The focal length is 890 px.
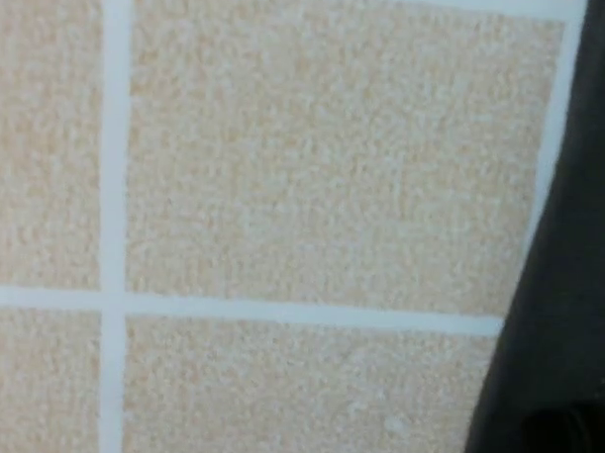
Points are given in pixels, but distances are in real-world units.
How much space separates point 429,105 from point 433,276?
0.81 inches

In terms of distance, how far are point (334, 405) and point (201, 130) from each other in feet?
0.124

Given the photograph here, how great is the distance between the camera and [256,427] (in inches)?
4.39

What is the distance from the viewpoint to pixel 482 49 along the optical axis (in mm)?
94

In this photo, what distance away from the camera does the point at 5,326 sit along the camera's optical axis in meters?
0.106

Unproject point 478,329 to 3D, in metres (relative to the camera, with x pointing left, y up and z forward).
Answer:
(-0.021, -0.013, 0.107)

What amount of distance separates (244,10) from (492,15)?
1.00 inches

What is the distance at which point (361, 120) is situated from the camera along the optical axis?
9.7cm

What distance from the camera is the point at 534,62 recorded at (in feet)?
0.309

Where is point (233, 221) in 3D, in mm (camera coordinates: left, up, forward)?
(8, 1, 101)

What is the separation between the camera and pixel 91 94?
0.313 feet

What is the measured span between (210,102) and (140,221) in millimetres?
16

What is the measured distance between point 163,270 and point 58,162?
0.016 m

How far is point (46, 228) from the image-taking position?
101 mm

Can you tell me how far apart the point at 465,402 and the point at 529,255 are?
2.2 centimetres

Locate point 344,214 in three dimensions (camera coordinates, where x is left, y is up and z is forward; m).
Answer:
(-0.005, 0.001, 0.101)

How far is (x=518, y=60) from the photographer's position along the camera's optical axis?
0.308ft

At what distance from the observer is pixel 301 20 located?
0.093 m
